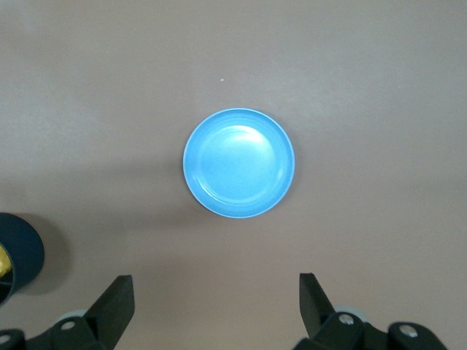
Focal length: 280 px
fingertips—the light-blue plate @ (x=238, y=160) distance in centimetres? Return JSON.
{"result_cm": 36.5}
